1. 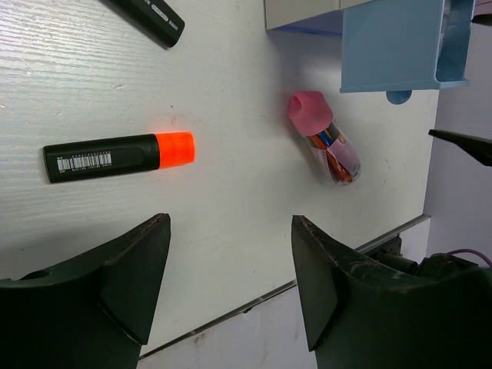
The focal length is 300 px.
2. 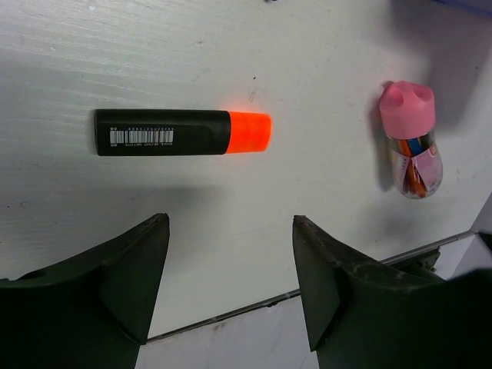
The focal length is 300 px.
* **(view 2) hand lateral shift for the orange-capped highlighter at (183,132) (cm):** 2.6 to the left
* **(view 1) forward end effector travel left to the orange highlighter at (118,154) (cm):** 6.9
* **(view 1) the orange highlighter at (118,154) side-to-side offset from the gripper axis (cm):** 8.0 to the left
